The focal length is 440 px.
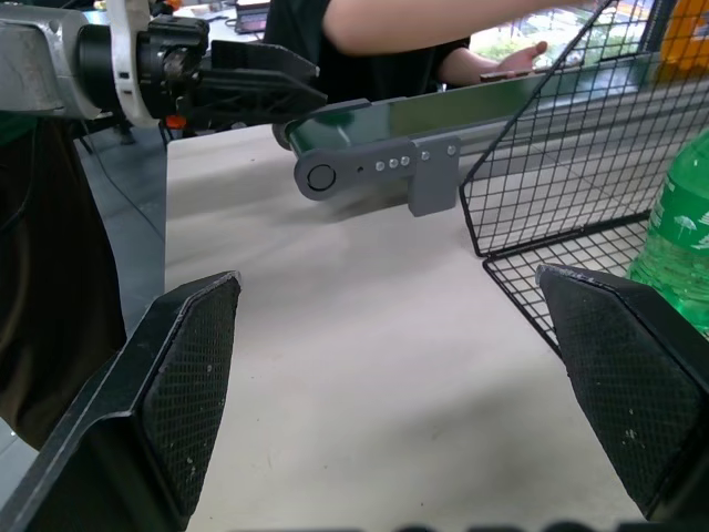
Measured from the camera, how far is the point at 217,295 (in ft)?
0.282

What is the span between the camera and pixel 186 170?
506 millimetres

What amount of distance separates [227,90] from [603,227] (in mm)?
297

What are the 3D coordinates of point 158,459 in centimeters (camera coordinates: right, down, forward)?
(-2.7, 2.7, 6.1)

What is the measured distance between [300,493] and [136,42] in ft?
0.819

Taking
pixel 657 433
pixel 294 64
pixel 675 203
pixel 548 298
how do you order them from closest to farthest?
pixel 657 433, pixel 548 298, pixel 675 203, pixel 294 64

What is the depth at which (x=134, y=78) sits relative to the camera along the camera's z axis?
23.9 cm

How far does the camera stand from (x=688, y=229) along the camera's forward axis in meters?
0.215

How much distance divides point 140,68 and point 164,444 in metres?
0.241

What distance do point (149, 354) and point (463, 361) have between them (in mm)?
219

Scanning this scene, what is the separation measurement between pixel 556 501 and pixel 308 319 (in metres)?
0.170

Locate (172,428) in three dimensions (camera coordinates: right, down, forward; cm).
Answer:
(-2.6, 2.4, 6.4)

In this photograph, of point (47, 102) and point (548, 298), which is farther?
point (47, 102)

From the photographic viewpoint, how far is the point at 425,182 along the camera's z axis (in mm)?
358

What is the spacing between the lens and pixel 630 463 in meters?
0.071

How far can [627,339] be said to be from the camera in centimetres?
7.0

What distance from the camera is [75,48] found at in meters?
0.241

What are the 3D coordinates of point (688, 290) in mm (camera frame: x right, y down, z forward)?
(182, 14, 231)

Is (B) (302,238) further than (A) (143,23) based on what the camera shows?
Yes

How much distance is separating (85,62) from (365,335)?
22.6 cm

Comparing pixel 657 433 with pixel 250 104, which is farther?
pixel 250 104

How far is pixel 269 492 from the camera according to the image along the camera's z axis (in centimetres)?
20.6

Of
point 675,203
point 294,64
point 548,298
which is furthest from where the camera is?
point 294,64
